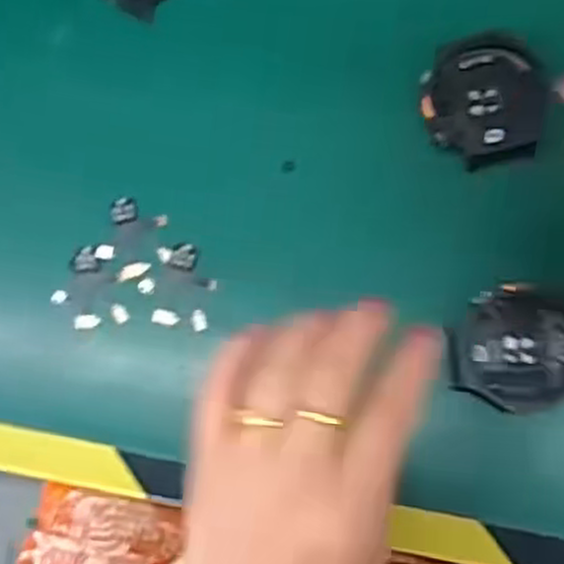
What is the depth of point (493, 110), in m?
0.315
